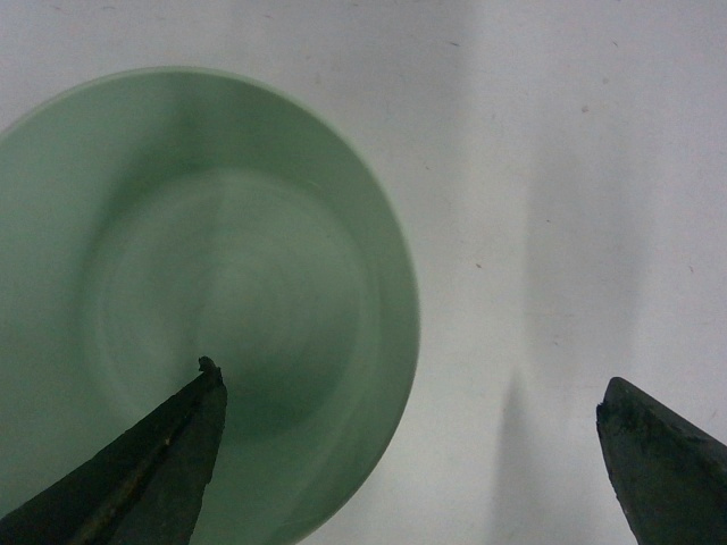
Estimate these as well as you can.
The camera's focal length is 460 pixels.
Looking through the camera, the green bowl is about 5.7 inches away.
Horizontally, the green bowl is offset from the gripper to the left.
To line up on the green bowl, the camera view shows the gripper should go up.
